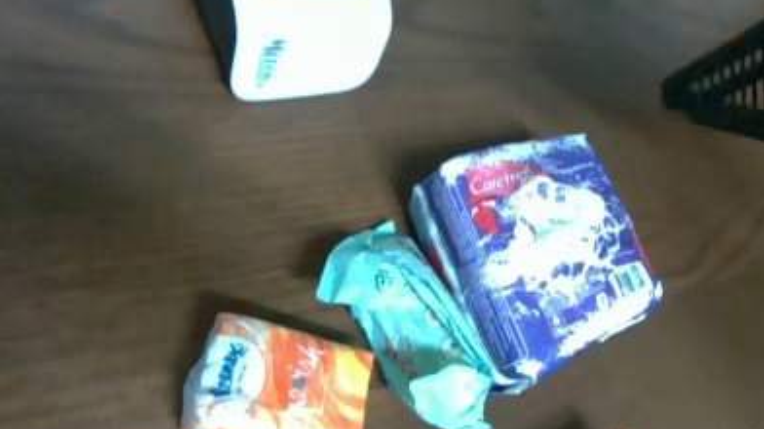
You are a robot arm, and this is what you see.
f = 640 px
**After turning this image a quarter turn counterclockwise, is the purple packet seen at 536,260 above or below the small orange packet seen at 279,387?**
above

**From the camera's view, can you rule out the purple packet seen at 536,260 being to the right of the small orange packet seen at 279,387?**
no

